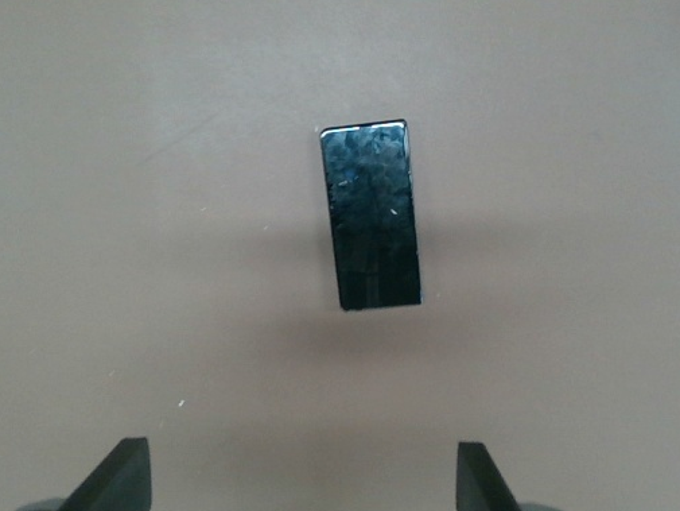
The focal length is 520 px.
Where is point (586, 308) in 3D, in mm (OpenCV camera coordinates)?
(219, 47, 460)

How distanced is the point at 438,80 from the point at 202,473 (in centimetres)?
41.5

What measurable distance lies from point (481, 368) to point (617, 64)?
0.28 meters

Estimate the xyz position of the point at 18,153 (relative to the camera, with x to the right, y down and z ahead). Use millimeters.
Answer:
(-269, -86, 435)

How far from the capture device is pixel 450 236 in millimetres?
448

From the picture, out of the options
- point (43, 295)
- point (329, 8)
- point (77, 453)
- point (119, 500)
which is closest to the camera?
point (119, 500)

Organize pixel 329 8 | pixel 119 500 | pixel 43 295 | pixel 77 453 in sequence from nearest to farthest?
pixel 119 500 < pixel 329 8 < pixel 43 295 < pixel 77 453

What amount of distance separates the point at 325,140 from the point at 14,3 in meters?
0.27

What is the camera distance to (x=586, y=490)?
0.49 meters

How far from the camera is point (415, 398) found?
1.566 ft

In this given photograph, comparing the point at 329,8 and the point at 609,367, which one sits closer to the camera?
the point at 329,8

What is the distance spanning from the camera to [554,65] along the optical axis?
0.42 meters

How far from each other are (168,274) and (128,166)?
0.318 ft

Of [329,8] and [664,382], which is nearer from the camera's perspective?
[329,8]

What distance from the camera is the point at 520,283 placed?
45.6 centimetres

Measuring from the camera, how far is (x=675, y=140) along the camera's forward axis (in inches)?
16.97

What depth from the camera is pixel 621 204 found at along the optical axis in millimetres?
442

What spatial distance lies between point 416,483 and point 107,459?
0.42m

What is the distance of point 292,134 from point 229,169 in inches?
2.38

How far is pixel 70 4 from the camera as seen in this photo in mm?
412

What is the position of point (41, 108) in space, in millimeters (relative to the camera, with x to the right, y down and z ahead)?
(-246, -121, 428)

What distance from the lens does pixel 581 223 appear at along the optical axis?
17.53 inches
